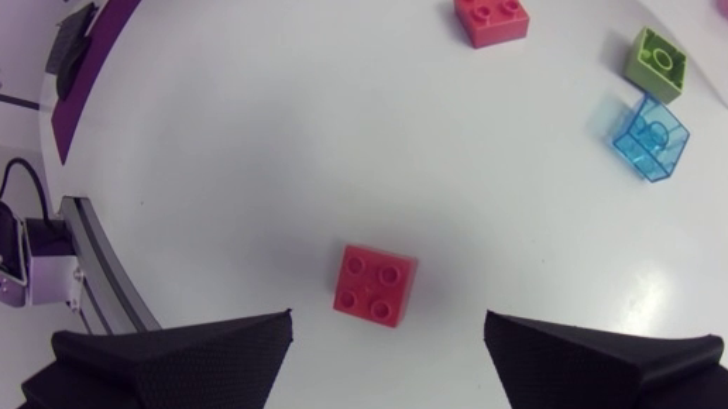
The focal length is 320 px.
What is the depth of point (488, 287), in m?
0.148
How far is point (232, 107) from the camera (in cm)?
18.6
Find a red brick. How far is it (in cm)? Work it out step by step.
Location: (375, 284)
Endpoints: (338, 277), (409, 294)
Size in the image = √((409 - 338)² + (294 - 277)²) = 73 px
True size ≈ 3.3 cm
Depth = focal length · true size / size in the image = 320 · 3.3 / 73 = 14.5 cm
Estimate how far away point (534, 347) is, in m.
0.074
